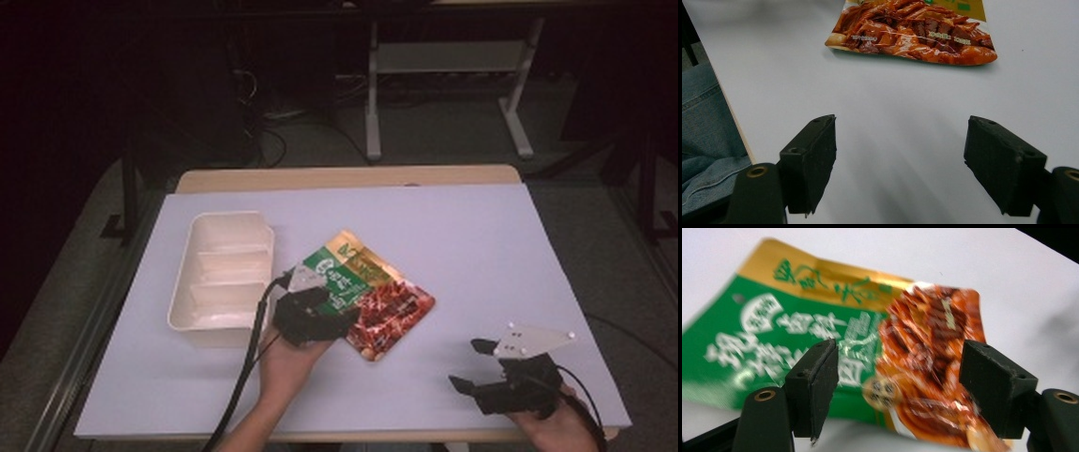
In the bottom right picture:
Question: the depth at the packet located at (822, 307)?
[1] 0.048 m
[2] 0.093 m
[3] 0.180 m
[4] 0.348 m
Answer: [3]

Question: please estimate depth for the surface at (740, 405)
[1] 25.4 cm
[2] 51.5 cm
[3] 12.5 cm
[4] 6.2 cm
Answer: [3]

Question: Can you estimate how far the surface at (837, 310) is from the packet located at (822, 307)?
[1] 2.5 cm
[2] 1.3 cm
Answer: [2]

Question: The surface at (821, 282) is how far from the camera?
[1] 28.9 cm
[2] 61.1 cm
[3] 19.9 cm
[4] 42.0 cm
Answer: [3]

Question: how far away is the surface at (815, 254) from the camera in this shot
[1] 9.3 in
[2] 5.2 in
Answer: [1]

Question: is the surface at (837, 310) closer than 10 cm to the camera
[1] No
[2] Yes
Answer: [1]

